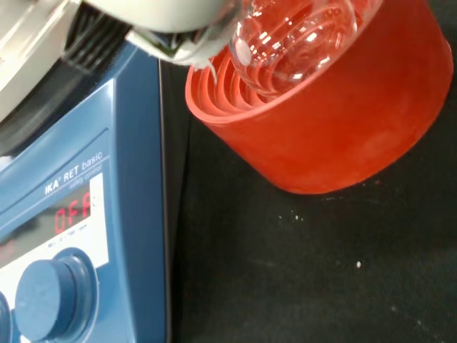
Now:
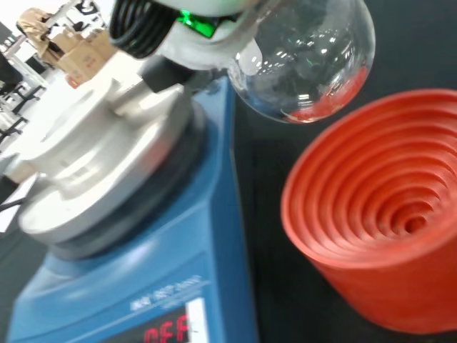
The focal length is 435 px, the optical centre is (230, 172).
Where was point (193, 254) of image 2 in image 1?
[96, 132]
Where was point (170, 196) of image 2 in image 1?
[86, 82]
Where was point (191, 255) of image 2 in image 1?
[95, 133]
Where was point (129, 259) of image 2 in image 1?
[41, 146]
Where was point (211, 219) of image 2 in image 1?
[115, 96]
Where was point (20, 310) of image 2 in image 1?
out of view
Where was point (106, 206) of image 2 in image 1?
[14, 94]
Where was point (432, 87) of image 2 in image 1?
out of view
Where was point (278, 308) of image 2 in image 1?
[201, 189]
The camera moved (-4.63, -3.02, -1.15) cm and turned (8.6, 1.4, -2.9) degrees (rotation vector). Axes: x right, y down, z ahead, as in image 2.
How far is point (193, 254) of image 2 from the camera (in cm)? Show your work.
In image 1: (96, 132)
Lens distortion: small
Without the rotation = (96, 132) rotated by (-8.6, -1.4, 2.9) degrees = (85, 190)
Disparity in x = 85 − 193 = -108 px
Pixels from centre = 85 − 230 = -145 px
Depth = (focal length × move right − pixels from centre × move ahead) / disparity = (435 × (-4.63) − (-145) × (-1.15)) / (-108) = (-2014.05 − 166.75) / (-108) = -2180.8 / (-108) = 20.2 cm
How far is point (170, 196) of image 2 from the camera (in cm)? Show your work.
In image 1: (86, 82)
Lens distortion: small
Without the rotation = (86, 82) rotated by (-8.6, -1.4, 2.9) degrees = (80, 141)
Disparity in x = 80 − 170 = -90 px
Pixels from centre = 80 − 230 = -150 px
Depth = (focal length × move right − pixels from centre × move ahead) / disparity = (435 × (-4.63) − (-150) × (-1.15)) / (-90) = (-2014.05 − 172.5) / (-90) = -2186.55 / (-90) = 24.3 cm
